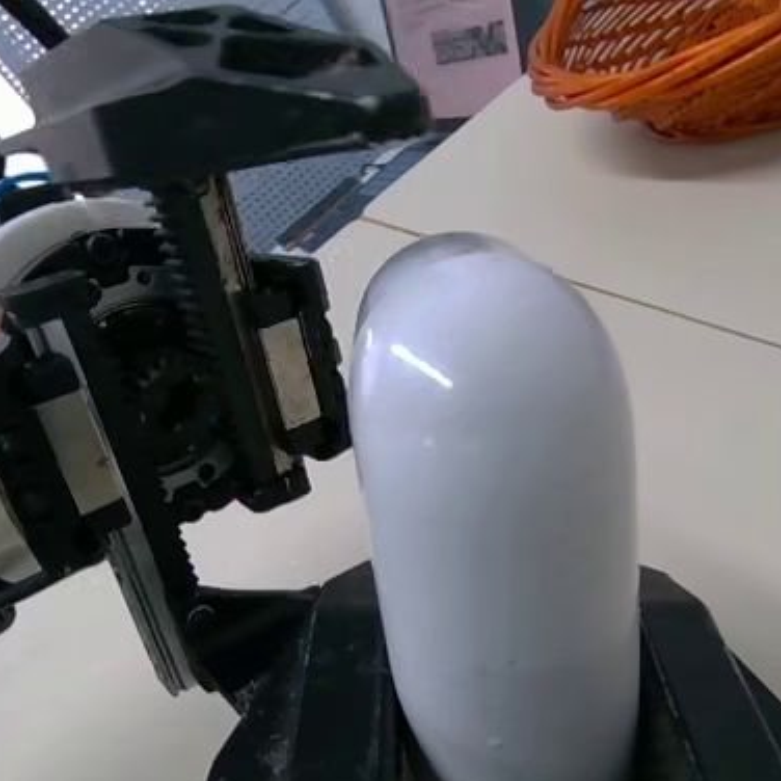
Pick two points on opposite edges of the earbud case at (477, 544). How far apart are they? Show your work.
Physical size ≈ 2.2 cm
Edge pixels: (373, 559), (636, 522)
Size in pixels = sqrt((636 - 373)^2 + (559 - 522)^2) = 266 px
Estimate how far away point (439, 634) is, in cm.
6.4
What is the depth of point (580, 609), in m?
0.063
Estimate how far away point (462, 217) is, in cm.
57.3
